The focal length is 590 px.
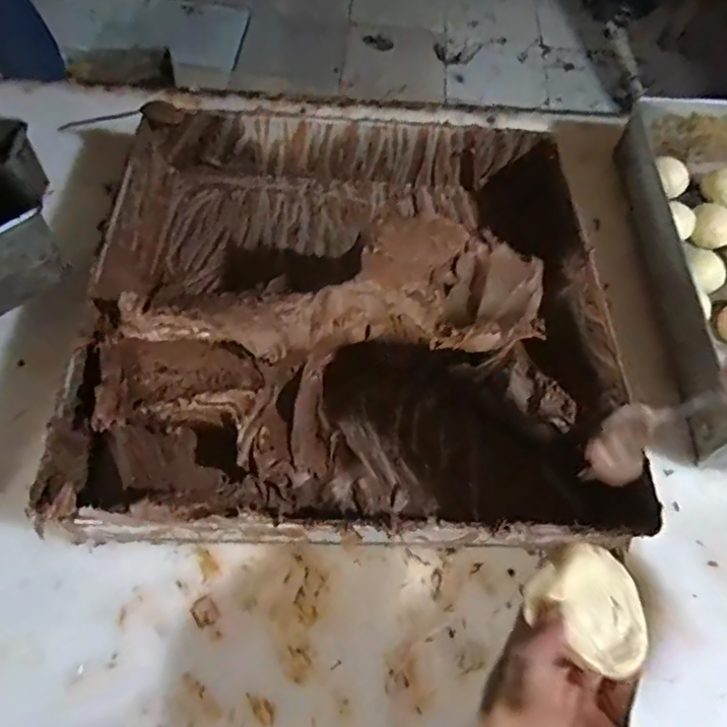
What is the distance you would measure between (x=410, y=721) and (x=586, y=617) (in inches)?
6.42

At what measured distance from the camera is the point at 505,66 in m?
2.200

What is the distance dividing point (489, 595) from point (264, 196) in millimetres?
439

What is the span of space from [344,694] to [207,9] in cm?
257.2

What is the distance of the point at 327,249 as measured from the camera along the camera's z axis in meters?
0.591

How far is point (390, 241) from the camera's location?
0.438 meters

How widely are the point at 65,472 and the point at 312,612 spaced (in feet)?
0.638

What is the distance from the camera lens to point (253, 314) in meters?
0.418

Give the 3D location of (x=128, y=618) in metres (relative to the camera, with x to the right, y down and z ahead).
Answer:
(-0.162, 0.176, 0.403)

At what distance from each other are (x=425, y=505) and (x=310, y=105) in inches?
19.47

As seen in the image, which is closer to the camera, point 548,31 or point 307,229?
point 307,229

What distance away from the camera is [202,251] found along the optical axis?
575 mm

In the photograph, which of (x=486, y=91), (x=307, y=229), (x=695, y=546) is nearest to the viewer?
(x=695, y=546)

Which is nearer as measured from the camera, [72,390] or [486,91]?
[72,390]

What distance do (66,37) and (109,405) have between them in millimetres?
2423

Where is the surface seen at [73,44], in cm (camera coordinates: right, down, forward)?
(-111.5, -122.8, 225.4)

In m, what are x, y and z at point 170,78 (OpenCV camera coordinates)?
(-0.611, -0.900, 1.853)

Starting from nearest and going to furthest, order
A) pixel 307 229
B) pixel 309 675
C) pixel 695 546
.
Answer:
pixel 309 675, pixel 695 546, pixel 307 229

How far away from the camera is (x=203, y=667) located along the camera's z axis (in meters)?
0.392

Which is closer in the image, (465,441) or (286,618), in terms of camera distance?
(286,618)

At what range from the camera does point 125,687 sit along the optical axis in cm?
37.9

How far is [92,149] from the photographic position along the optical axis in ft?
2.017

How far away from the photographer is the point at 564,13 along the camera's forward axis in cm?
238.7
